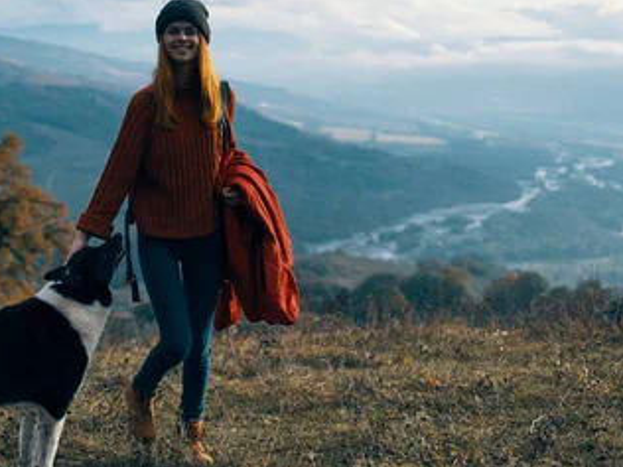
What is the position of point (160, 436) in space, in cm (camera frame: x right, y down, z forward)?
(-94, 127, 517)

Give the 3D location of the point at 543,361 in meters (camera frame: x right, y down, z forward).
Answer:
(1.96, 1.09, 7.40)

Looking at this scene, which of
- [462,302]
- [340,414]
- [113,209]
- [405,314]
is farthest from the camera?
[462,302]

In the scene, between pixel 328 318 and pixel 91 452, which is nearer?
pixel 91 452

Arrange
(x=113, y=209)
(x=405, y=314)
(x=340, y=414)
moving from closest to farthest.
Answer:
1. (x=113, y=209)
2. (x=340, y=414)
3. (x=405, y=314)

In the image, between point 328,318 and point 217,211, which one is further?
point 328,318

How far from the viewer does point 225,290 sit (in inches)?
192

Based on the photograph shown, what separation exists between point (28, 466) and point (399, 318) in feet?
18.2

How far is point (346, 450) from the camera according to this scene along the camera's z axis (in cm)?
520

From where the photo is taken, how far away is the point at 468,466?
4.81 meters

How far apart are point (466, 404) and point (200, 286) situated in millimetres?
2454

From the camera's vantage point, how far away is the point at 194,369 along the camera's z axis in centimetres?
486

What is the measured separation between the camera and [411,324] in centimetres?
884

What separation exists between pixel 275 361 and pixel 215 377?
0.76 meters

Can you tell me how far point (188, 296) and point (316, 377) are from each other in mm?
2459

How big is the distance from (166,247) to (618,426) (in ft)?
10.4

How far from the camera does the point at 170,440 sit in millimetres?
5088

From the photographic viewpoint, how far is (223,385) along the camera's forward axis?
6555mm

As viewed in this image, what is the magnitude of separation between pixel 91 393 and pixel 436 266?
146ft

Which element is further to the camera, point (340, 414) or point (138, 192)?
point (340, 414)

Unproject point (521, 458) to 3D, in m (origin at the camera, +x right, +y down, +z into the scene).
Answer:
(1.22, 1.31, 5.07)

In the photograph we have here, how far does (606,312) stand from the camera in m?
9.12

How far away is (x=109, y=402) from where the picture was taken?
6.07m
